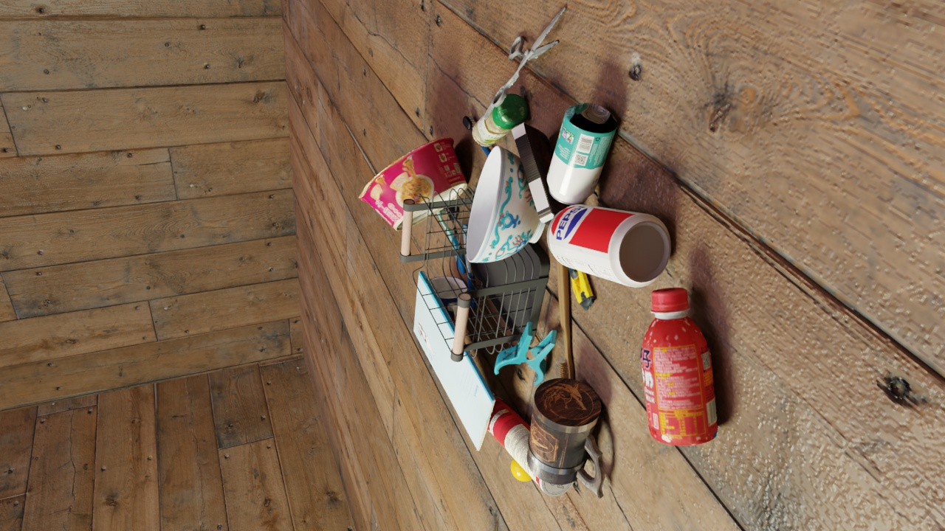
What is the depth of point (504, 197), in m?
0.79
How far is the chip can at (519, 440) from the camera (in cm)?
98.6
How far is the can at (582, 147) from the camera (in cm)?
72.1
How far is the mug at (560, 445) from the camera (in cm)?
82.2
